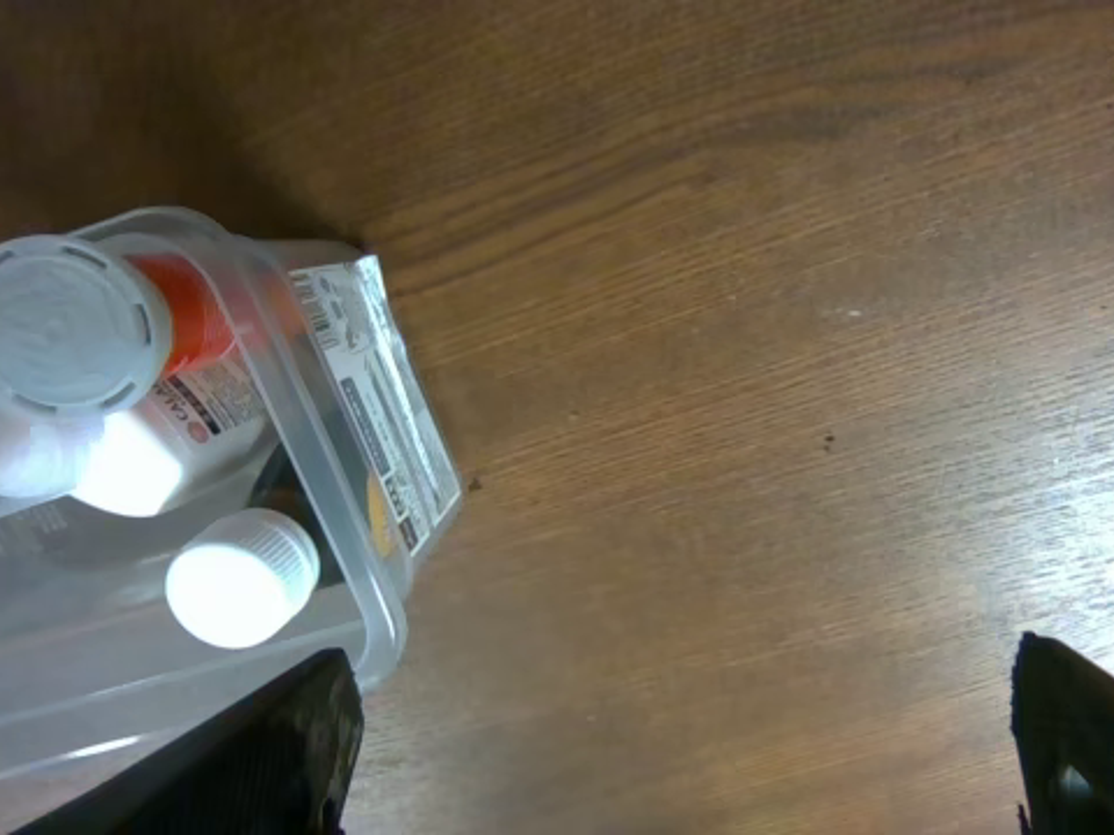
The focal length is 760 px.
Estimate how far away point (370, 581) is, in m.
0.20
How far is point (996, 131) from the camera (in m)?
0.24
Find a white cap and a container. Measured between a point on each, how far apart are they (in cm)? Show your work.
White cap: at (247, 569), depth ~ 17.7 cm
Container: at (66, 671), depth ~ 28.7 cm
Difference in the image plane ~ 14.4 cm
Depth difference = 28.7 - 17.7 = 11.0 cm
Total distance = sqrt(difference in the image plane**2 + depth difference**2) = sqrt(14.4**2 + 11.0**2) = 18.1 cm
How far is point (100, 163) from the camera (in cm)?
26.8
